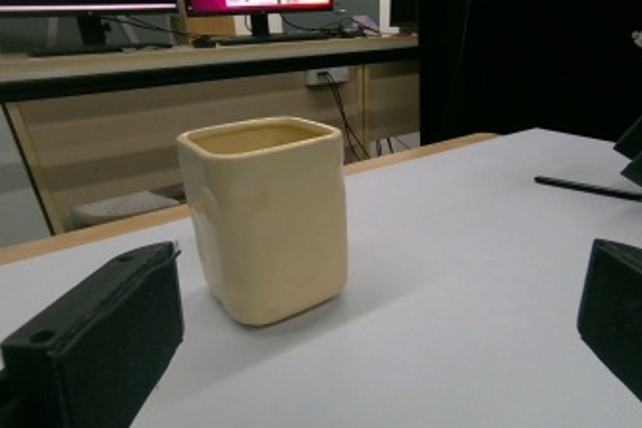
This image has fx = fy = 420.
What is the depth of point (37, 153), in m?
1.20
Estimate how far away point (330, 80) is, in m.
1.59
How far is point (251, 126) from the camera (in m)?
0.28
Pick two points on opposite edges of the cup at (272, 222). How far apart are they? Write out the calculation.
True size ≈ 13.2 cm
Opposite edges: (256, 120), (288, 316)
Size in the image = √((288 − 256)² + (316 − 120)²) = 199 px
